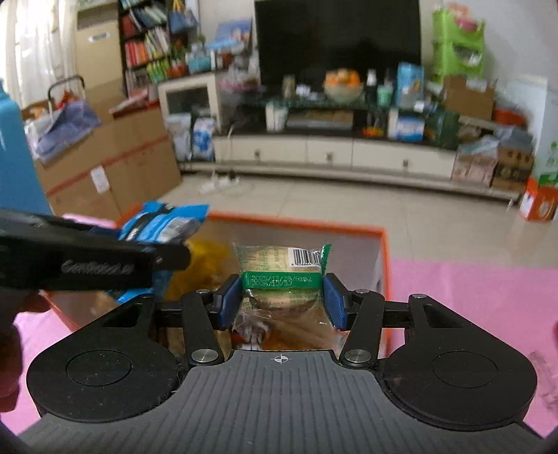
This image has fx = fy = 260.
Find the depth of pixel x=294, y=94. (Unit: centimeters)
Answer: 134.7 cm
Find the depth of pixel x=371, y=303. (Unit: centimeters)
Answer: 8.5 cm
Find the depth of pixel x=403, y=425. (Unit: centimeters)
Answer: 3.3 cm
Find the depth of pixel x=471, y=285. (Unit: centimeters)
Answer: 27.6 cm
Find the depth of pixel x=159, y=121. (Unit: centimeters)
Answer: 137.6 cm
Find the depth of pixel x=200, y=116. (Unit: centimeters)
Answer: 155.9 cm
